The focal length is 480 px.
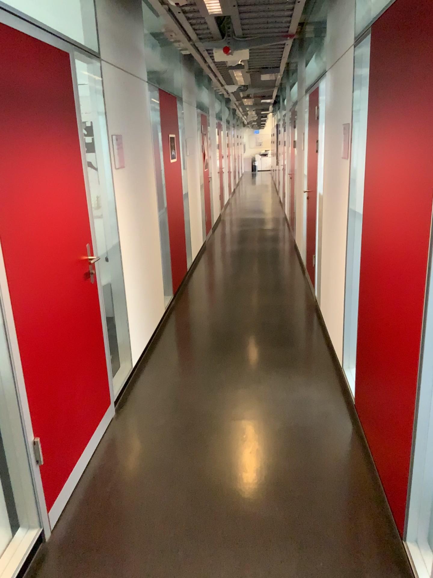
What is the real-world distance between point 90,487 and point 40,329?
91 centimetres

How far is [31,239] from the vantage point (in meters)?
1.97

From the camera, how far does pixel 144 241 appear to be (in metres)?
4.00

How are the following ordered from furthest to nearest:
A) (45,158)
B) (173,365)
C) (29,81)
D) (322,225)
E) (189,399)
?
(322,225), (173,365), (189,399), (45,158), (29,81)

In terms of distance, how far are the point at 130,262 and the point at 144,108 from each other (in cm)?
138

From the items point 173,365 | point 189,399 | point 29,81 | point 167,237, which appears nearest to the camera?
point 29,81

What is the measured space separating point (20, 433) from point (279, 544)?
45.8 inches

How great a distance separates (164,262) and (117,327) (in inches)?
63.3

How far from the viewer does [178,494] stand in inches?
92.1

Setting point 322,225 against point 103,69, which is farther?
point 322,225

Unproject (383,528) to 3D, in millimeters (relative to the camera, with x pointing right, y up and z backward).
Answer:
(725, -1060, -2078)

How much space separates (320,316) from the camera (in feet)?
14.6

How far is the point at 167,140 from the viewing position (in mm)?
4859

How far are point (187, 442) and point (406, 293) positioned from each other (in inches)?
59.7

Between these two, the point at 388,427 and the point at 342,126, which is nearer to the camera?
the point at 388,427

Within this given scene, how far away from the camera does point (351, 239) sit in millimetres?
2857

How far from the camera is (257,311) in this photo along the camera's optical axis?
190 inches

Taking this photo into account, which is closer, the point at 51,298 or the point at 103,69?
the point at 51,298

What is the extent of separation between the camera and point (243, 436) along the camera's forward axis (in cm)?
278

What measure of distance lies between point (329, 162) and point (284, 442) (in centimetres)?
221

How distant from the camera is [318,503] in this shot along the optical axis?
7.33 feet

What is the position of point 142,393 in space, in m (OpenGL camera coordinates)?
(-0.50, -0.75, -3.30)

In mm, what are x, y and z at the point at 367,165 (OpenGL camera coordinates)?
(756, 585, -2391)
